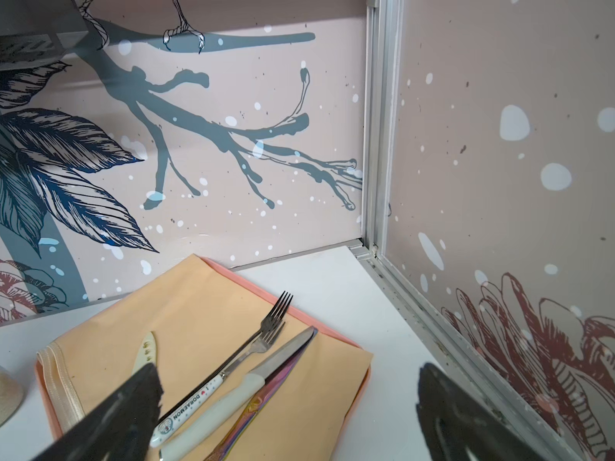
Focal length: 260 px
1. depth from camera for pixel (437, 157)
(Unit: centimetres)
36.5 centimeters
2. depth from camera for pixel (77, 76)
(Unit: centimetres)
33.0 centimeters
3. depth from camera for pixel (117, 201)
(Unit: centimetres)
40.8 centimeters
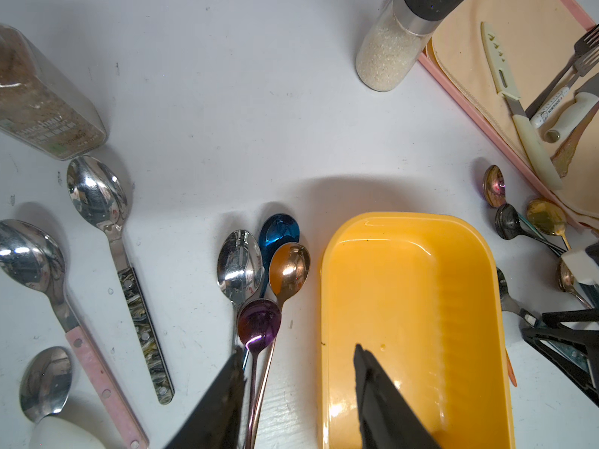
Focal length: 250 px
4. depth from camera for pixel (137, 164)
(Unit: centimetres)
24.7 centimeters
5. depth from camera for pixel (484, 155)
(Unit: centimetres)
32.2 centimeters
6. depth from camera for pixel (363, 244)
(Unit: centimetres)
27.3 centimeters
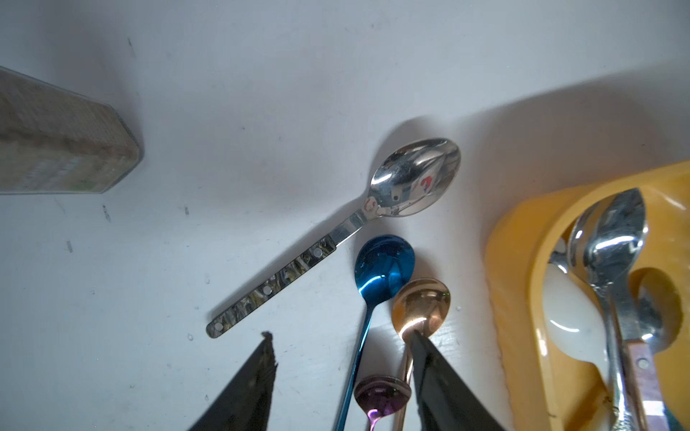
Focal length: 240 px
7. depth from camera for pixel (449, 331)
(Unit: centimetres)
18.2 centimeters
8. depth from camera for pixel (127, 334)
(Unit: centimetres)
19.1 centimeters
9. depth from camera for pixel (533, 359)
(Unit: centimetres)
12.4 centimeters
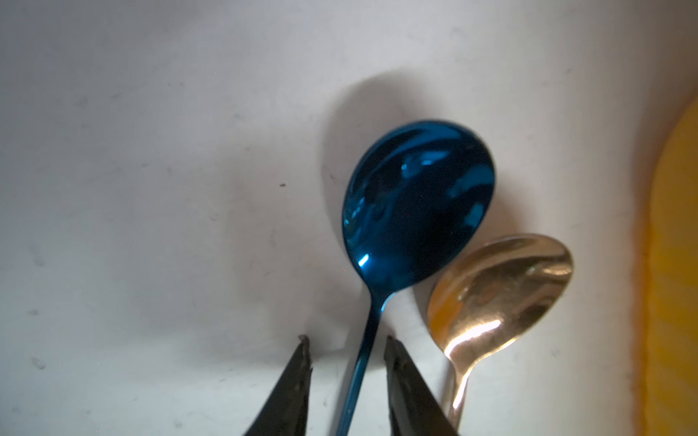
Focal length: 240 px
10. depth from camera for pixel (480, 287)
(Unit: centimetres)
6.8 centimeters
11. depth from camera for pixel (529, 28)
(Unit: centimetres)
6.6 centimeters
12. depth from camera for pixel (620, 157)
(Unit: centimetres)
7.3 centimeters
